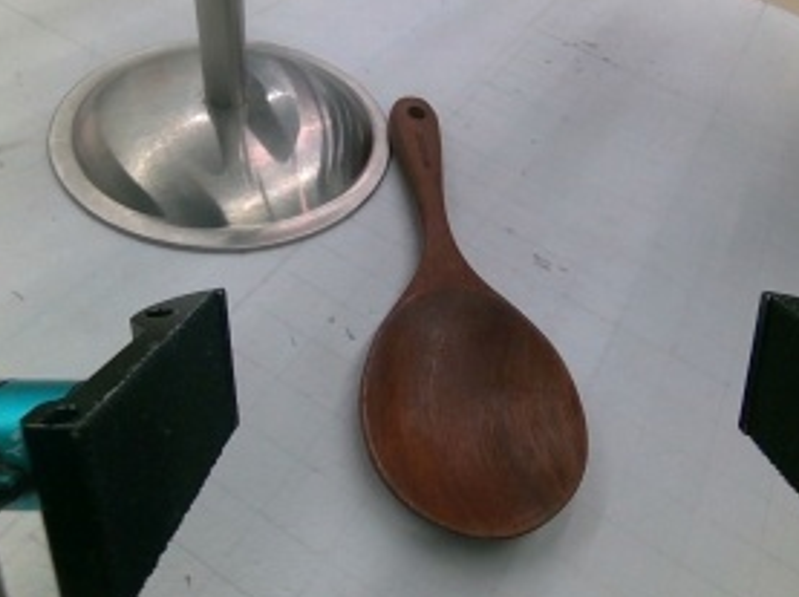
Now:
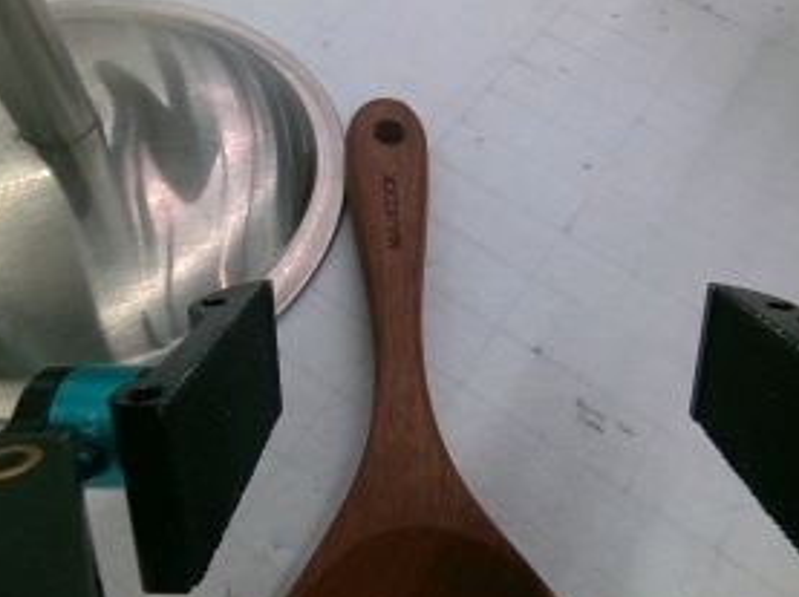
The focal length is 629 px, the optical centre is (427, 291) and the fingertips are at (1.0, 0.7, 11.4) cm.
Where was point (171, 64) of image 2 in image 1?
[271, 77]
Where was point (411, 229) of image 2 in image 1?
[434, 159]
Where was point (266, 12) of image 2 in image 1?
[325, 52]
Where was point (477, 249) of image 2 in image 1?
[471, 180]
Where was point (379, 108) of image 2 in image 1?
[408, 101]
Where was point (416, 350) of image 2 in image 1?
[444, 217]
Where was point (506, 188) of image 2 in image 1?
[486, 150]
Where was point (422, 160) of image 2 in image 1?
[437, 129]
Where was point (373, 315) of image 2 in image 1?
[417, 200]
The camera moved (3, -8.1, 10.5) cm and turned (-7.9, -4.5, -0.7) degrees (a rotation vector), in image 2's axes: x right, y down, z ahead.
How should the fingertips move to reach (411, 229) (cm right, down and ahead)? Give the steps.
Same point in image 1: (434, 159)
Lens distortion: small
Corrected for the turn = (434, 159) rotated by (7.9, 4.5, 0.7) degrees = (487, 65)
Parallax in y = 65 - 229 = -164 px
Pixels from centre = 65 - 291 = -226 px
Depth = (focal length * move down - pixels from centre * move ahead) / parallax = (629 * (-8.1) - (-226) * 10.5) / (-164) = (-5094.9 - (-2373)) / (-164) = -2721.9 / (-164) = 16.6 cm
Right of the camera = (x - centre x) * depth / focal length = (411 - 427) * 16.6 / 629 = -0.4 cm
Down from the camera = (y - centre y) * depth / focal length = (229 - 291) * 16.6 / 629 = -1.6 cm
From the fingertips = (right, down, depth) - fingertips = (-0.4, -1.6, 16.6) - (1.0, 0.7, 11.4) = (-1.4, -2.3, 5.2) cm
Between the fingers? no
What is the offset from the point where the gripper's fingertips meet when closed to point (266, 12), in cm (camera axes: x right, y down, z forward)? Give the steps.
Same point in image 1: (325, 52)
Lens distortion: small
Corrected for the turn = (325, 52) rotated by (7.9, 4.5, 0.7) degrees = (374, -52)
Parallax in x = 374 - 266 = 108 px
Pixels from centre = 374 - 427 = -53 px
Depth = (focal length * move right - pixels from centre * move ahead) / parallax = (629 * 3 - (-53) * 10.5) / 108 = (1887 - (-556.5)) / 108 = 2443.5 / 108 = 22.6 cm
Right of the camera = (x - centre x) * depth / focal length = (266 - 427) * 22.6 / 629 = -5.8 cm
Down from the camera = (y - centre y) * depth / focal length = (12 - 291) * 22.6 / 629 = -10.0 cm
From the fingertips = (right, down, depth) - fingertips = (-5.8, -10.0, 22.6) - (1.0, 0.7, 11.4) = (-6.8, -10.7, 11.2) cm
Between the fingers? no
